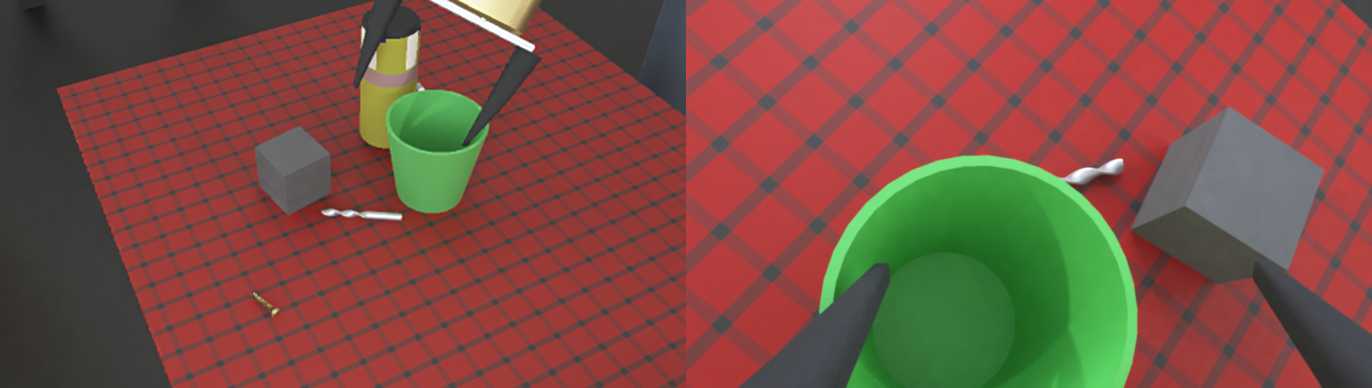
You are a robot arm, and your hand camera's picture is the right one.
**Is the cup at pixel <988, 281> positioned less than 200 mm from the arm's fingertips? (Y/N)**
Y.

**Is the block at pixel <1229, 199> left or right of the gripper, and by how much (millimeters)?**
Maybe 65 mm right.

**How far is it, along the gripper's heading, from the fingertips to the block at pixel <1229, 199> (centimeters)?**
6.8 cm along the approach axis.

